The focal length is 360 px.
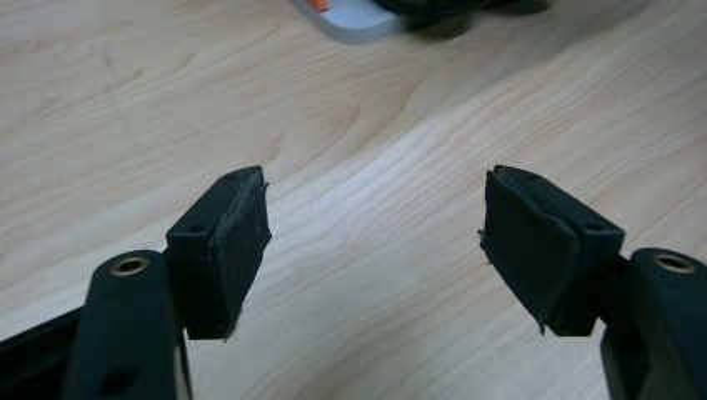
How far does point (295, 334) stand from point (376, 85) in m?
0.155

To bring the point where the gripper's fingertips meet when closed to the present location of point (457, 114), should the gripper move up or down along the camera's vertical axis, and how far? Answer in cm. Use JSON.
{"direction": "up", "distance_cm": 4.7}

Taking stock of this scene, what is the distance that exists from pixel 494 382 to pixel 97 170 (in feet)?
0.679

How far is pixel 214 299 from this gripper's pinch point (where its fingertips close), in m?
0.053

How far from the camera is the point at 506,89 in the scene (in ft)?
0.756

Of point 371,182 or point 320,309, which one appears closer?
point 320,309

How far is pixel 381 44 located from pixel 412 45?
0.073 ft

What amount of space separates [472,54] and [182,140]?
0.195 m

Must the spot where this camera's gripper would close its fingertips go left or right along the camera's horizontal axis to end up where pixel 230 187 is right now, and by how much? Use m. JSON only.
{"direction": "left", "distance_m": 0.036}

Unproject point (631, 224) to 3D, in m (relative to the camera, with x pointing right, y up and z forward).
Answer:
(0.138, -0.012, 0.178)

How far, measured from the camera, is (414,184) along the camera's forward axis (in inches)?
7.31

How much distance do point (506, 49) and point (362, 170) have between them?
0.152m

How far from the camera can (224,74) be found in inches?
8.94

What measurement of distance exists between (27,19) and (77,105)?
0.107 metres

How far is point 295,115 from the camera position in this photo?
0.209m

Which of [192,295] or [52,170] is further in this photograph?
[52,170]

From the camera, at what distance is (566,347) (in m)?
0.144

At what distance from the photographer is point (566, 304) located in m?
0.072

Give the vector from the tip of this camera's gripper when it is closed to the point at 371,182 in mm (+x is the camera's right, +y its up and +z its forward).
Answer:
(4, 4, 78)

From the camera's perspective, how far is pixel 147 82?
0.220 m

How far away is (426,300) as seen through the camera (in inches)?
6.00

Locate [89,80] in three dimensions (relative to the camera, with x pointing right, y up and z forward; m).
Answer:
(-0.162, 0.073, 0.219)

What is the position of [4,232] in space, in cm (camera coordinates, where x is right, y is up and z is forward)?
(-15.7, -1.4, 16.2)

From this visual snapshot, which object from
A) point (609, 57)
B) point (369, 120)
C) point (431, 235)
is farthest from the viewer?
point (609, 57)

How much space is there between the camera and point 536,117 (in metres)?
0.217

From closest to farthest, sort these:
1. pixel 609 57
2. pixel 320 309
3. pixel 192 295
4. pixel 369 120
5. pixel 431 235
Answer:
pixel 192 295 < pixel 320 309 < pixel 431 235 < pixel 369 120 < pixel 609 57

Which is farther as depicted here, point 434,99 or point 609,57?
point 609,57
